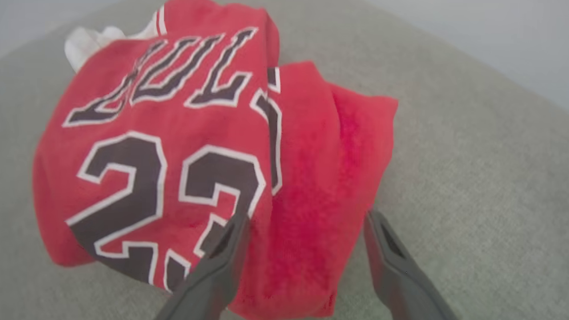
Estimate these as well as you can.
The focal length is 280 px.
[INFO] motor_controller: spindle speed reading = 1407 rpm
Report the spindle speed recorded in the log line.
1407 rpm
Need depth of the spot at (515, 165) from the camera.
18.3 cm
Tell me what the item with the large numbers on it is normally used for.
It is normally worn as clothing, such as a sports jersey.
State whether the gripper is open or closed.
The gripper is open.
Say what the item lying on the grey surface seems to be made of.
Soft fabric
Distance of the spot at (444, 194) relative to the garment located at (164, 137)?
16.2 cm
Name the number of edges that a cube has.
Twelve edges
